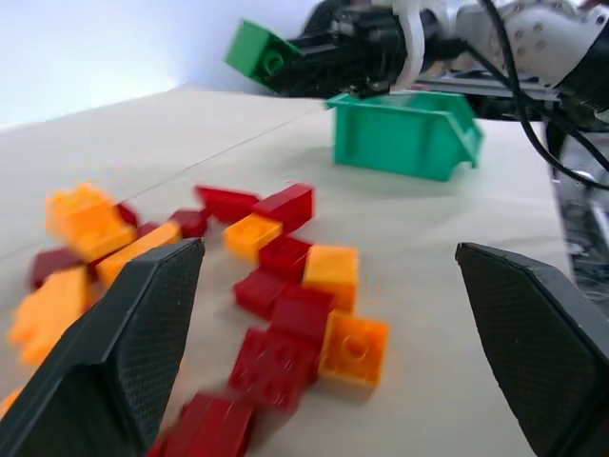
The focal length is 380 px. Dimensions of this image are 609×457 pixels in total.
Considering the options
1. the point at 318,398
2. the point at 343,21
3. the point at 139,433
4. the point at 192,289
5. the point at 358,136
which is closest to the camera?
the point at 139,433

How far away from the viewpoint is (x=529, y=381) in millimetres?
71

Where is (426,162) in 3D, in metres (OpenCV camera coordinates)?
(0.139, -0.076, 0.424)

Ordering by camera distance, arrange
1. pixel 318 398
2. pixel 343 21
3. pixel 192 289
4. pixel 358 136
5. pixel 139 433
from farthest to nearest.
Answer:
1. pixel 358 136
2. pixel 343 21
3. pixel 318 398
4. pixel 192 289
5. pixel 139 433

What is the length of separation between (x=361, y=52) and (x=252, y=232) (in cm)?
15.2

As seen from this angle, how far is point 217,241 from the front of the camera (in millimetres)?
308

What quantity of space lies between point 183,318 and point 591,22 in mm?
330

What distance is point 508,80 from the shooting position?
0.278m

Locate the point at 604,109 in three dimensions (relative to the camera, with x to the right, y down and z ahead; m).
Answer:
(0.226, -0.090, 0.279)

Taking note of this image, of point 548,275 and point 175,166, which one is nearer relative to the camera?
point 548,275

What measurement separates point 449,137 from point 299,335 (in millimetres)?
297

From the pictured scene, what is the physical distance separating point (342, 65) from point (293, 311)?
6.97 inches

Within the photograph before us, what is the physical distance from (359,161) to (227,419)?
0.362 meters

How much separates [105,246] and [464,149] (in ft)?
1.141

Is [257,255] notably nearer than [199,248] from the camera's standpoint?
No

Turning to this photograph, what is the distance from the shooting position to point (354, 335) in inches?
7.62

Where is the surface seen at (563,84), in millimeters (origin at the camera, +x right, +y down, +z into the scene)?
(197, -111, 281)

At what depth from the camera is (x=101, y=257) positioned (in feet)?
0.814

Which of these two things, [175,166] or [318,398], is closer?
[318,398]

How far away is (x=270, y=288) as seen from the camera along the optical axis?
9.23 inches

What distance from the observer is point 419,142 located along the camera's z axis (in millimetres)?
416

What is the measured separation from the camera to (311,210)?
1.109 ft

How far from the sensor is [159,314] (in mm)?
72
